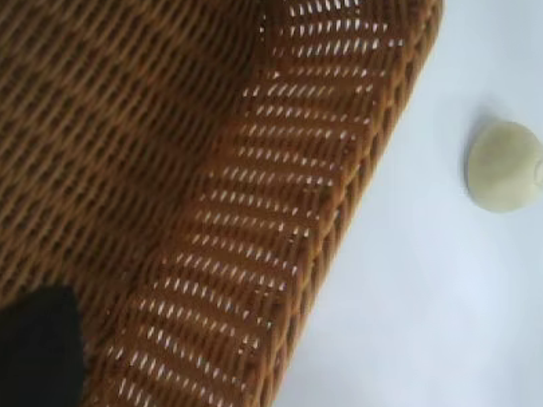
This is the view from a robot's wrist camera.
What's the range from the camera to point (x=161, y=205) in cm? Just the number.
Answer: 32.7
Tell me if point (x=180, y=32) is nearer to the camera than 20 cm.
Answer: no
If you measured from the camera, how much farther would point (x=416, y=370) be than point (x=199, y=242) in cm? Just the number.
Answer: 15.9
